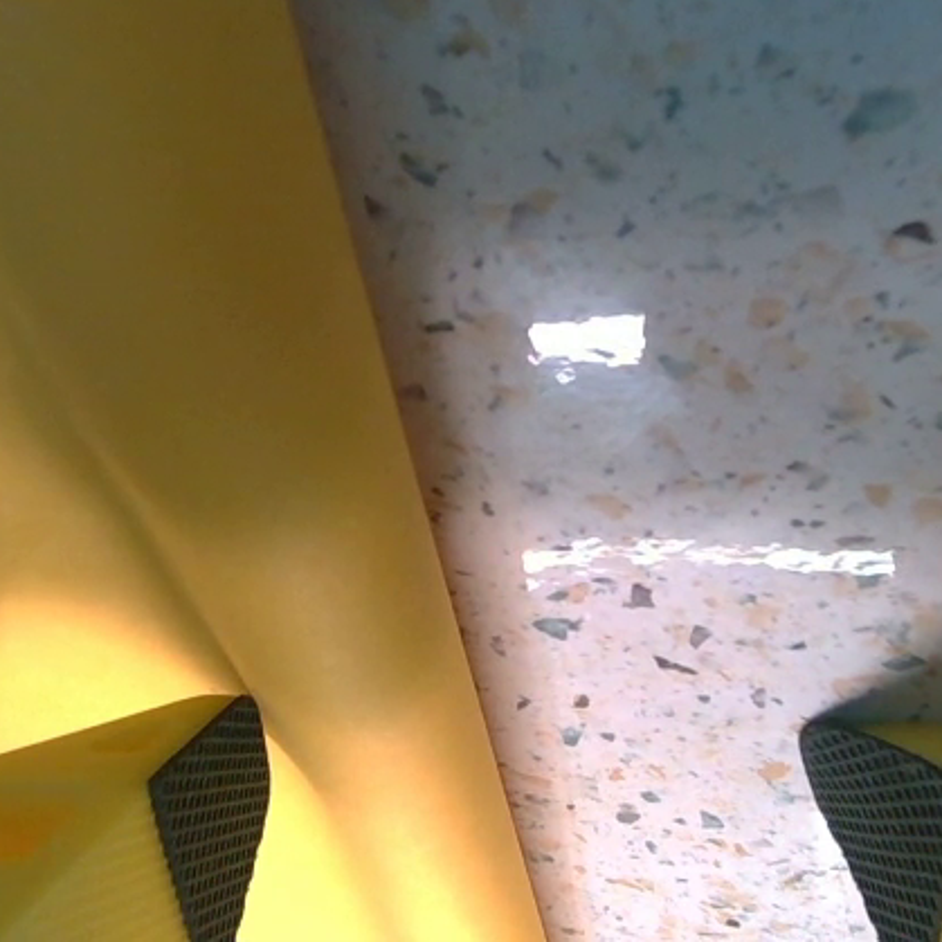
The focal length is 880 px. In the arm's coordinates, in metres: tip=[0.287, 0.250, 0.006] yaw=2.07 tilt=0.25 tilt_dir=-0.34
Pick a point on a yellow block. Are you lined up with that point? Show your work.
Yellow block: pixel (120, 491)
Where the gripper would land: (561, 720)
Gap right in the image ≈ -0.039 m
Gap up in the image ≈ 0.030 m
Image right, in the arm's axes = (cos(yaw), sin(yaw)) = (cos(2.07), sin(2.07)) = (-0.479, 0.878)
Image up, in the arm's axes = (-sin(yaw), cos(yaw)) = (-0.878, -0.479)
Move = gap right × image right + gap up × image up = -0.039 × (-0.479, 0.878) + 0.030 × (-0.878, -0.479) = (-0.008, -0.049) m
New position = tip + move = (0.287, 0.250) + (-0.008, -0.049) = (0.279, 0.201) m
Length of the move = √((-0.008)² + (-0.049)²) = 0.050 m
Lined up (within 0.02 m)? 0.050 ≥ 0.02, so no
